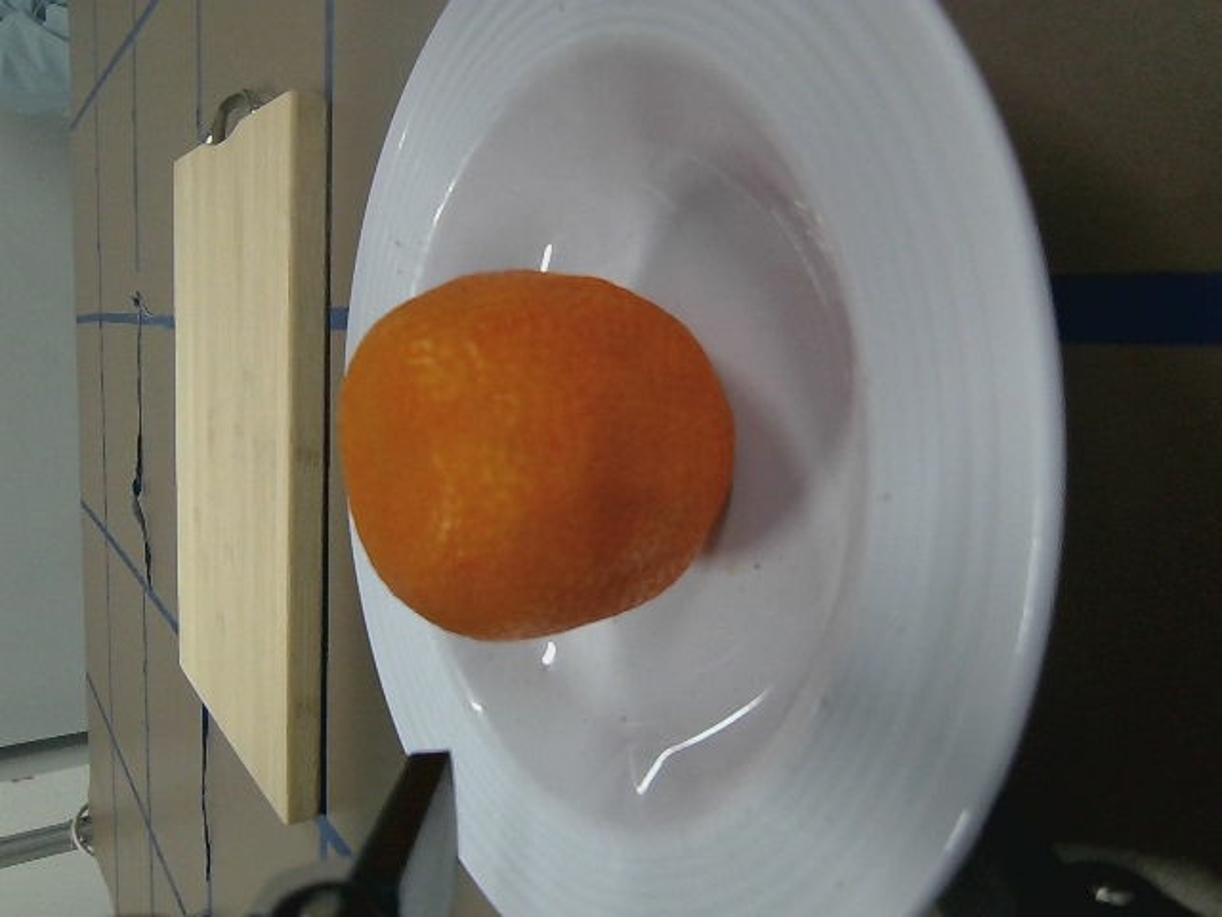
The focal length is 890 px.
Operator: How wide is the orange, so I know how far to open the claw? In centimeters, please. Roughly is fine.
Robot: 7 cm
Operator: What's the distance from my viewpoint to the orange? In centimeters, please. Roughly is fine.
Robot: 14 cm
